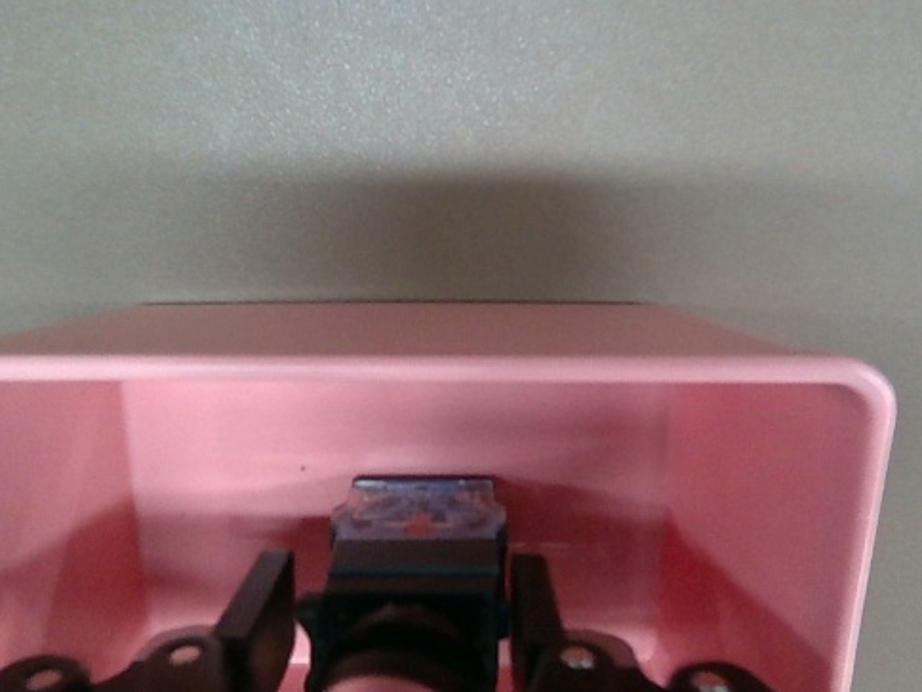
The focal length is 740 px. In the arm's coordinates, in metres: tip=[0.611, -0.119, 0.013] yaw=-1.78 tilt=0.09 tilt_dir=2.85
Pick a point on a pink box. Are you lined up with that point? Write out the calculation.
Pink box: at (71, 488)
Spot straight below the gripper: (410, 557)
Offset right in the picture ≈ -0.066 m
Offset up in the picture ≈ 0.031 m
Picture right, in the arm's axes = (cos(yaw), sin(yaw)) = (cos(-1.78), sin(-1.78)) = (-0.208, -0.978)
Picture up, in the arm's axes = (-sin(yaw), cos(yaw)) = (0.978, -0.208)
Move = offset right * picture right + offset up * picture up = -0.066 * (-0.208, -0.978) + 0.031 * (0.978, -0.208) = (0.044, 0.058) m
Goal = tip + move = (0.611, -0.119) + (0.044, 0.058) = (0.655, -0.061) m
Distance to move = sqrt(0.044^2 + 0.058^2) = 0.073 m
Lined up (within 0.02 m)? 0.073 >= 0.02, so no
